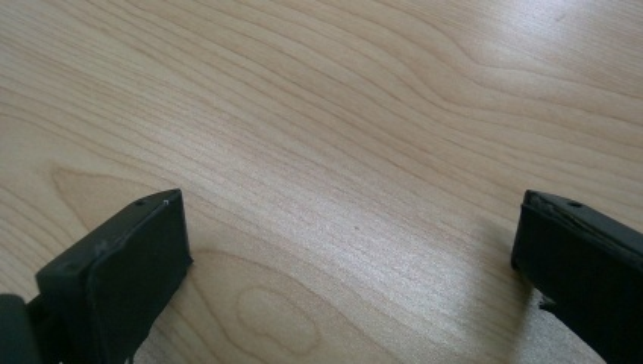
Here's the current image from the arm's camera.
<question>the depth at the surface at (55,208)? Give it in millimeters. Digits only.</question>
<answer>104</answer>
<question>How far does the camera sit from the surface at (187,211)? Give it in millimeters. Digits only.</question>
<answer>103</answer>
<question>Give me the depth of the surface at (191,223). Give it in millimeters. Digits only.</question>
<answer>102</answer>
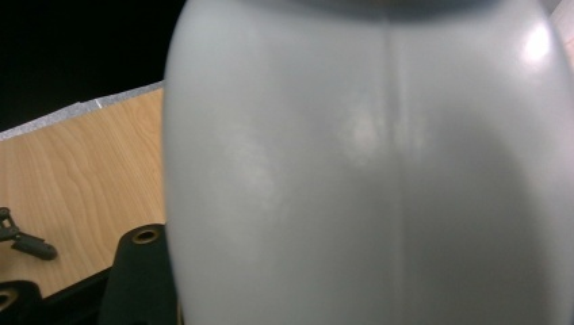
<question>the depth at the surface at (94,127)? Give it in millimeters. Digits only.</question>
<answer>461</answer>
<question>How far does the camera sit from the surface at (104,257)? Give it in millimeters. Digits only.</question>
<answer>330</answer>
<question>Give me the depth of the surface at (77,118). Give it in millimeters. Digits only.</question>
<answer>474</answer>
